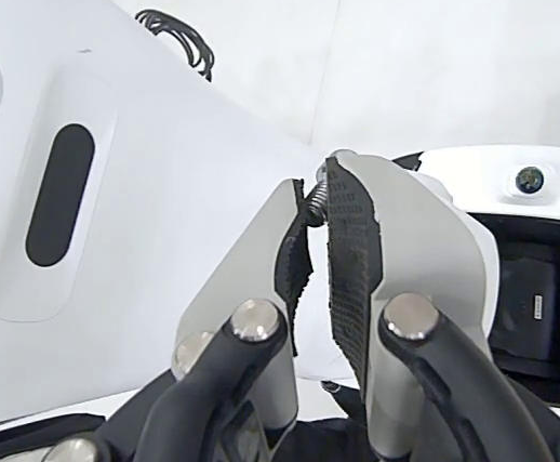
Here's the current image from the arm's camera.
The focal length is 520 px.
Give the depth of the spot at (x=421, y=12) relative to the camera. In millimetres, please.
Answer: 1570 mm
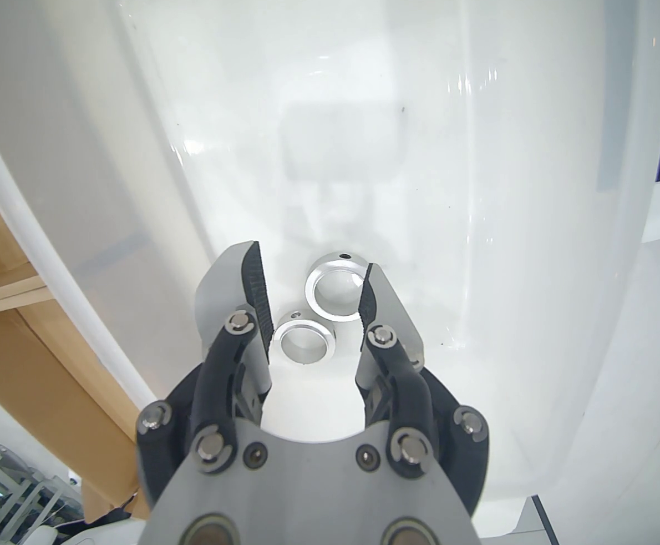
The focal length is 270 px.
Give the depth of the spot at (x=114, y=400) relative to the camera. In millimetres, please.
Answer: 288 mm
